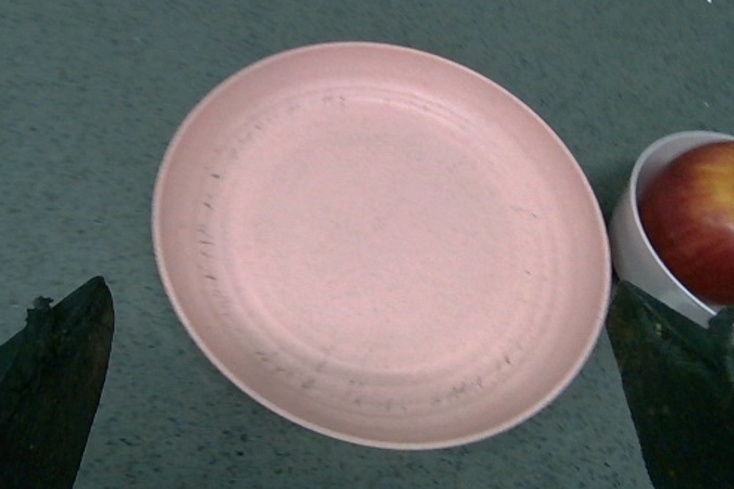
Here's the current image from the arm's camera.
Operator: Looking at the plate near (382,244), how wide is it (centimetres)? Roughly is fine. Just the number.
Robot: 22
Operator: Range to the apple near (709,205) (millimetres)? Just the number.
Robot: 266
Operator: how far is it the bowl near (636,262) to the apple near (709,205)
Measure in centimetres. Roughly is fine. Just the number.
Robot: 4
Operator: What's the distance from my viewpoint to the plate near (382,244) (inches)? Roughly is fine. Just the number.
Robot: 12
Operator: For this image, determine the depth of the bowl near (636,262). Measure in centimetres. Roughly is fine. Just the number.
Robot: 29
